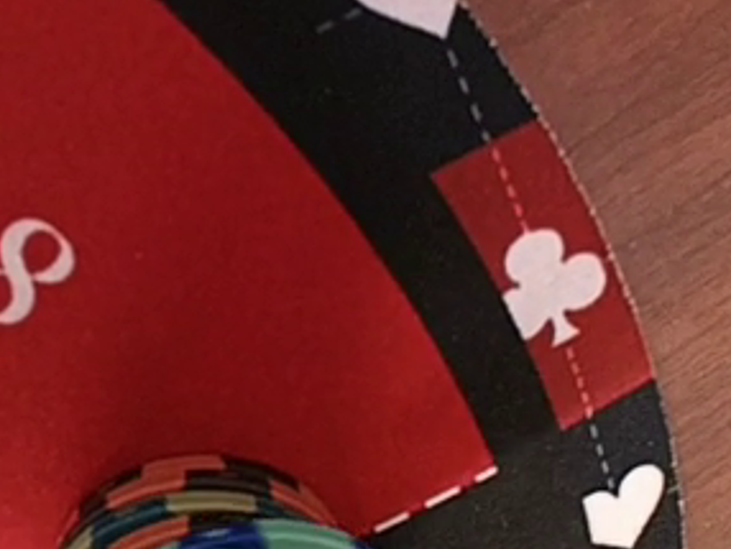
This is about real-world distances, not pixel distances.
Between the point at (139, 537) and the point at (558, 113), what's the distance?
About 7.1 cm.
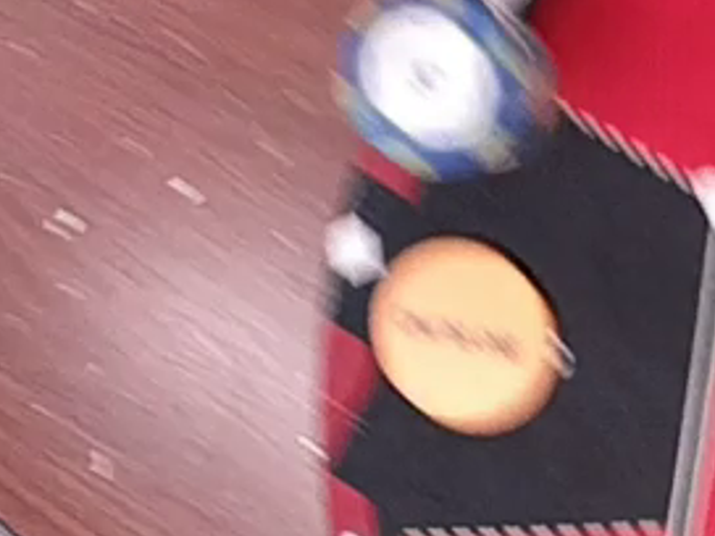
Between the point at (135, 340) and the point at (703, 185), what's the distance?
About 18.4 cm.
